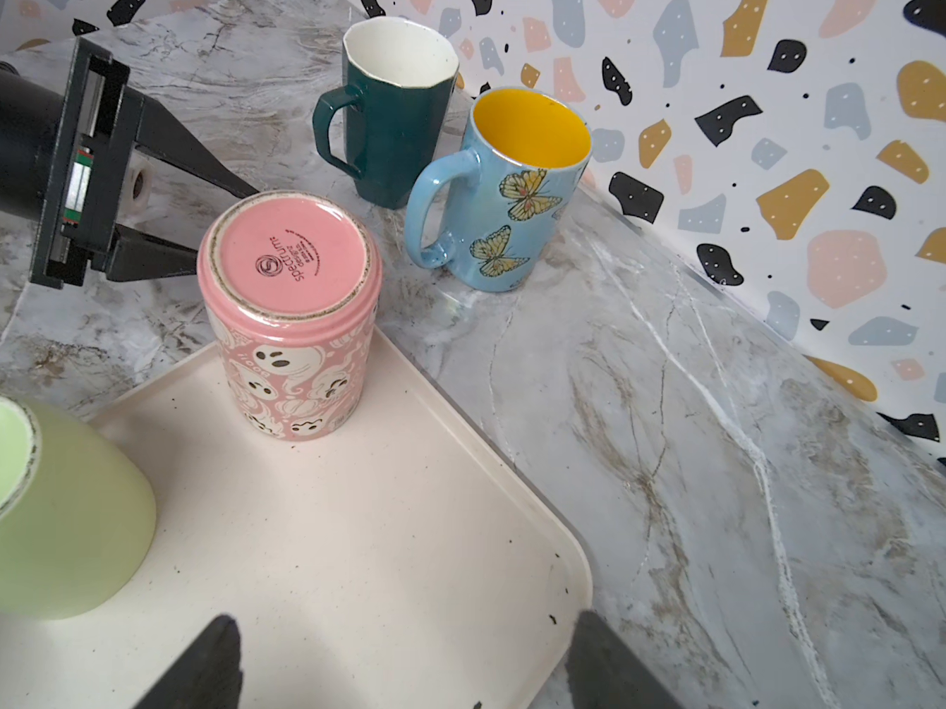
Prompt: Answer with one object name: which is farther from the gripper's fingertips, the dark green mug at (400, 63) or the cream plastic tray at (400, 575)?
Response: the dark green mug

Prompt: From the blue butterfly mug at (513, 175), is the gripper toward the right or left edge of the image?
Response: left

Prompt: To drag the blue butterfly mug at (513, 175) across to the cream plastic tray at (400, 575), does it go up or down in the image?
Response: down

